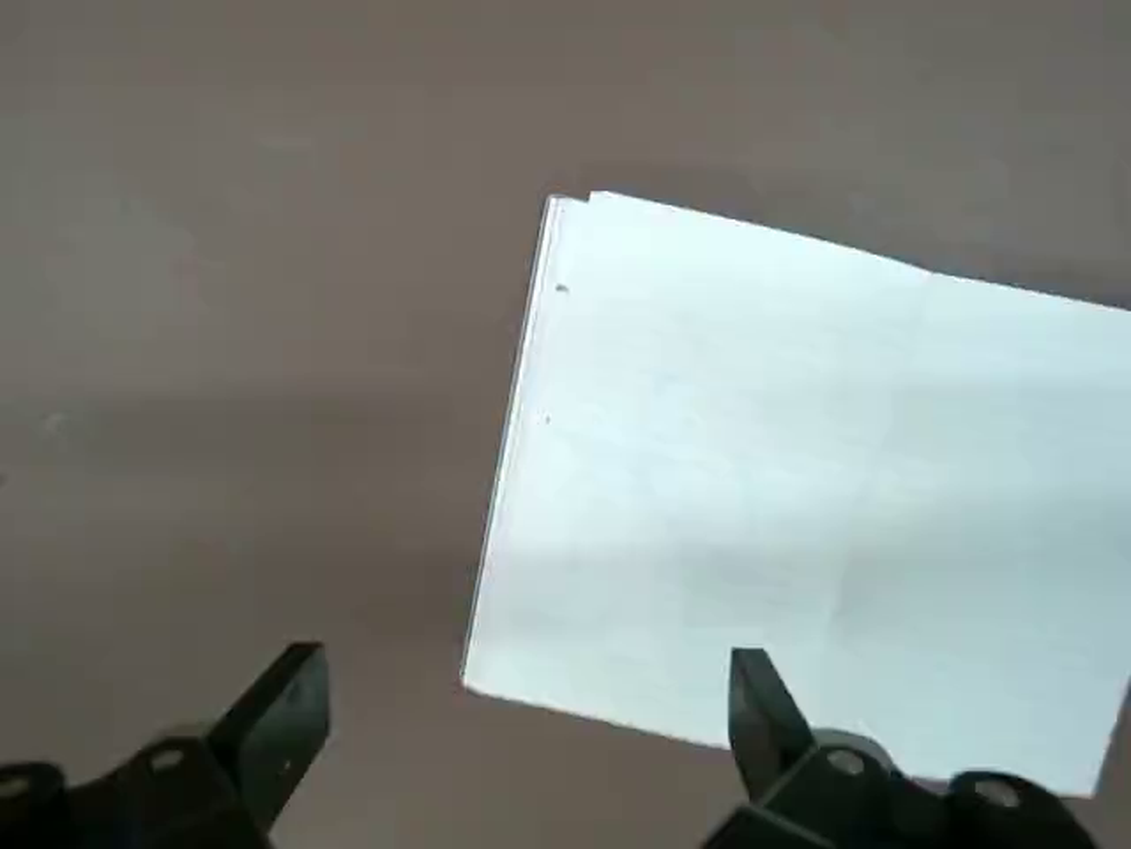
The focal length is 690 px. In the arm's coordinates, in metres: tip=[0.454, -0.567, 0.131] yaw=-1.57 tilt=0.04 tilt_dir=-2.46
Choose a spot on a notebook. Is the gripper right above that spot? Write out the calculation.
Notebook: at (845, 460)
Where the gripper would land: (545, 507)
Gap right in the picture: about 0.121 m
Gap up in the picture: about 0.020 m
Picture right, in the arm's axes = (cos(yaw), sin(yaw)) = (cos(-1.57), sin(-1.57)) = (0.001, -1.000)
Picture up, in the arm's axes = (-sin(yaw), cos(yaw)) = (1.000, 0.001)
Move = gap right * picture right + gap up * picture up = 0.121 * (0.001, -1.000) + 0.020 * (1.000, 0.001) = (0.020, -0.121) m
Target = tip + move = (0.454, -0.567) + (0.020, -0.121) = (0.474, -0.688) m
Distance to move = sqrt(0.020^2 + (-0.121)^2) = 0.123 m
Lined up (within 0.02 m)? 0.123 >= 0.02, so no
